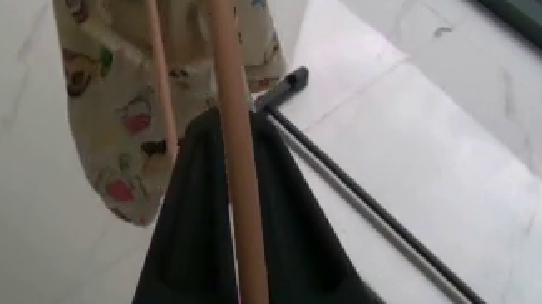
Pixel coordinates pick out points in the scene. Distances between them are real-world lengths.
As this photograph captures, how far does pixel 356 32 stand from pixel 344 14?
0.058 metres

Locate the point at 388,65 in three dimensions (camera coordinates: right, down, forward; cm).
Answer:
(26.5, -20.3, 130.0)

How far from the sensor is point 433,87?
1287 mm

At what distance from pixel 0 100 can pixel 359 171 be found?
0.820 metres

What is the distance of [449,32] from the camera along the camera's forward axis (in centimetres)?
135.7

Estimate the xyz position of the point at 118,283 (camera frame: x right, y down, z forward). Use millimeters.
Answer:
(-298, 257, 1023)

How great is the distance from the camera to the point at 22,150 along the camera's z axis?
43.83 inches

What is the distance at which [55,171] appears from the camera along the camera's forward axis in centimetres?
110.1

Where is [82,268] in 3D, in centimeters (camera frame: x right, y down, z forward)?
(-37.3, 23.0, 102.4)

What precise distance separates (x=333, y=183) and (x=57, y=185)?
584mm

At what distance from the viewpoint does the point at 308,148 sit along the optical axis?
117.8cm

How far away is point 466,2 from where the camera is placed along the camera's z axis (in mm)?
1396

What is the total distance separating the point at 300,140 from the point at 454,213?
343mm

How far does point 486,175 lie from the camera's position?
3.965 ft

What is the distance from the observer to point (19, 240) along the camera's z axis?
1.030 m

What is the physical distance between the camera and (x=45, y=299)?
0.989 metres

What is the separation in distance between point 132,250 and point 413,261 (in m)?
0.554

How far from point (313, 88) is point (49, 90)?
2.005 ft
